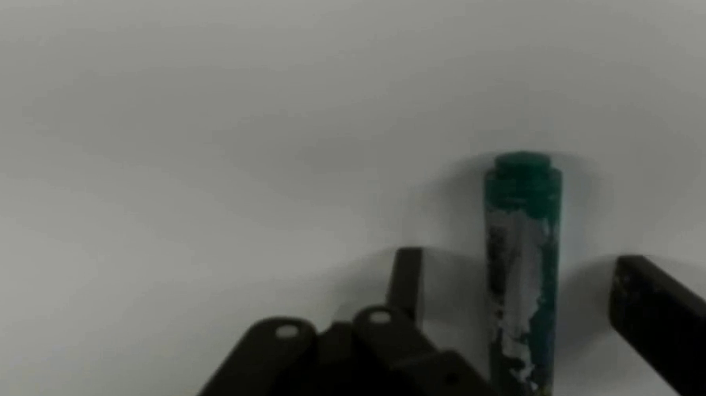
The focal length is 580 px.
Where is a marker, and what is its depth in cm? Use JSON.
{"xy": [523, 276], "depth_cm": 14.8}
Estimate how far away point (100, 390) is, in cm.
18.1
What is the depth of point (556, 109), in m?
0.151
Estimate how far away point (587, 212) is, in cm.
15.9
